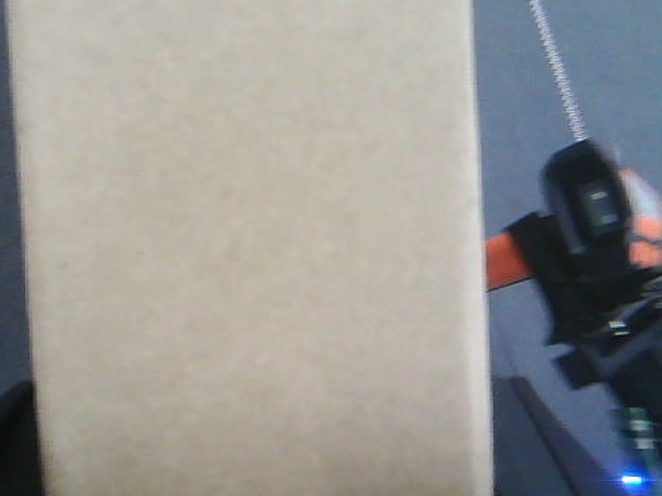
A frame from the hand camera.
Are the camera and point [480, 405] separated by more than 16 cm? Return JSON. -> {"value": false}
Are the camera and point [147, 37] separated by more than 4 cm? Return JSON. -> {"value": true}
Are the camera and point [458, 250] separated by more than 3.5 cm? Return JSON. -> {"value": true}
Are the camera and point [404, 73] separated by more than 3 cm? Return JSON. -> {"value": true}
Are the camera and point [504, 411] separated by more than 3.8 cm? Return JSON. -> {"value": true}
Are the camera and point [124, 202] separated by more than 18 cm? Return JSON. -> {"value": false}
